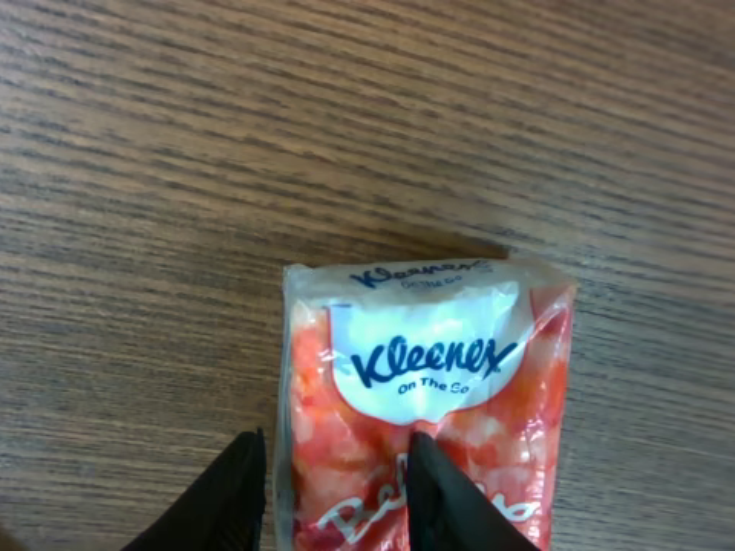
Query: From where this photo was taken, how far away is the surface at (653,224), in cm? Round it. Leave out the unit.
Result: 12
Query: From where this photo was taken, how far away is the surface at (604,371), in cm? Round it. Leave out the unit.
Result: 12
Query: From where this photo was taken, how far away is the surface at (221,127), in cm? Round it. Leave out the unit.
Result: 9
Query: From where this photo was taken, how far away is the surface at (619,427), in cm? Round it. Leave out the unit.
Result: 13
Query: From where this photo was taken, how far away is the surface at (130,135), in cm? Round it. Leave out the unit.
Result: 9
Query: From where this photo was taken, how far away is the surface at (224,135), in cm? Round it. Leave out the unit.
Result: 9
